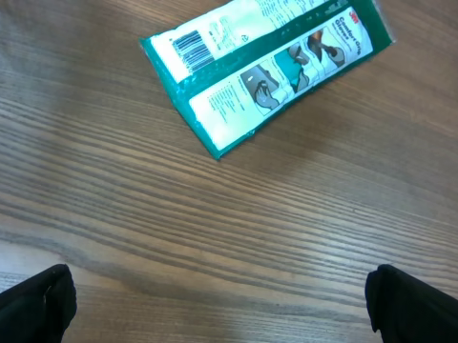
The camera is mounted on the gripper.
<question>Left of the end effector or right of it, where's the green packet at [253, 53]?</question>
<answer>right</answer>
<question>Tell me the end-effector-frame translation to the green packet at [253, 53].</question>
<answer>right by 3.0 centimetres / up by 4.1 centimetres / forward by 28.0 centimetres</answer>
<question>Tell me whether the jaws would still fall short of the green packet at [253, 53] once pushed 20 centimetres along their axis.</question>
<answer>yes</answer>
